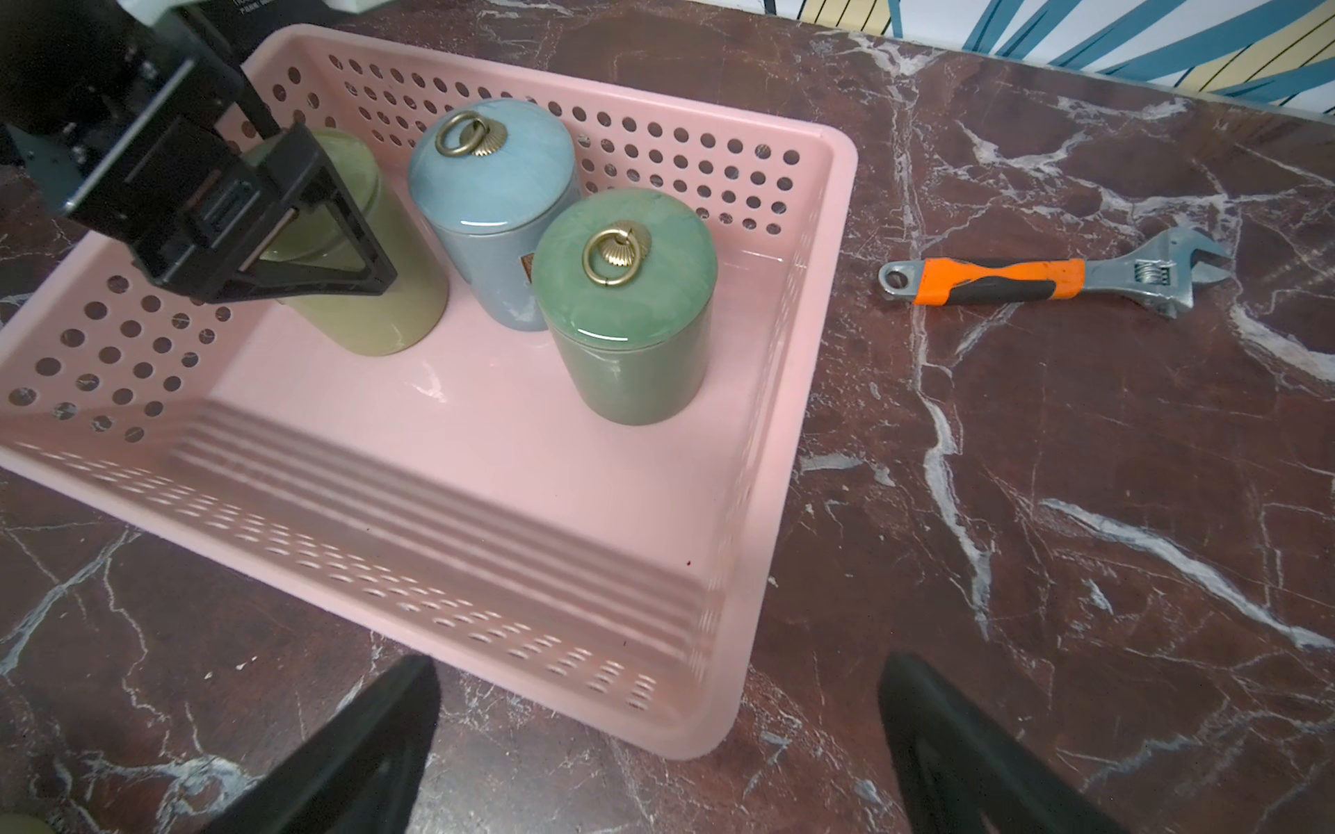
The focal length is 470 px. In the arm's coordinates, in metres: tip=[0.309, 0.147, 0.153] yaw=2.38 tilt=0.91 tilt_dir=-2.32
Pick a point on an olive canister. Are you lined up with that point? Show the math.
Olive canister: at (404, 295)
Where the gripper would land if lowered vertically: (664, 662)
Gap right in the picture ≈ -0.145 m
Gap up in the picture ≈ 0.171 m
Picture right, in the arm's axes = (cos(yaw), sin(yaw)) = (cos(2.38), sin(2.38)) = (-0.724, 0.690)
Picture up, in the arm's axes = (-sin(yaw), cos(yaw)) = (-0.690, -0.724)
Move = gap right · picture right + gap up · picture up = -0.145 · (-0.724, 0.690) + 0.171 · (-0.690, -0.724) = (-0.013, -0.224) m
Goal = tip + move = (0.309, 0.147) + (-0.013, -0.224) = (0.296, -0.077) m
Distance to move = √((-0.013)² + (-0.224)²) = 0.224 m
Lined up (within 0.02 m)? 0.224 ≥ 0.02, so no
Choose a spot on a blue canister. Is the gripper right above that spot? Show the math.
Blue canister: at (498, 217)
Where the gripper would land if lowered vertically: (664, 662)
Gap right in the picture ≈ -0.074 m
Gap up in the picture ≈ 0.169 m
Picture right, in the arm's axes = (cos(yaw), sin(yaw)) = (cos(2.38), sin(2.38)) = (-0.724, 0.690)
Picture up, in the arm's axes = (-sin(yaw), cos(yaw)) = (-0.690, -0.724)
Move = gap right · picture right + gap up · picture up = -0.074 · (-0.724, 0.690) + 0.169 · (-0.690, -0.724) = (-0.063, -0.173) m
Goal = tip + move = (0.309, 0.147) + (-0.063, -0.173) = (0.246, -0.026) m
Distance to move = √((-0.063)² + (-0.173)²) = 0.184 m
Lined up (within 0.02 m)? 0.184 ≥ 0.02, so no
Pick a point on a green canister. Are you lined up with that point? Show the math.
Green canister: at (630, 345)
Where the gripper would land if lowered vertically: (664, 662)
Gap right in the picture ≈ -0.012 m
Gap up in the picture ≈ 0.107 m
Picture right, in the arm's axes = (cos(yaw), sin(yaw)) = (cos(2.38), sin(2.38)) = (-0.724, 0.690)
Picture up, in the arm's axes = (-sin(yaw), cos(yaw)) = (-0.690, -0.724)
Move = gap right · picture right + gap up · picture up = -0.012 · (-0.724, 0.690) + 0.107 · (-0.690, -0.724) = (-0.065, -0.086) m
Goal = tip + move = (0.309, 0.147) + (-0.065, -0.086) = (0.244, 0.061) m
Distance to move = √((-0.065)² + (-0.086)²) = 0.108 m
Lined up (within 0.02 m)? 0.108 ≥ 0.02, so no
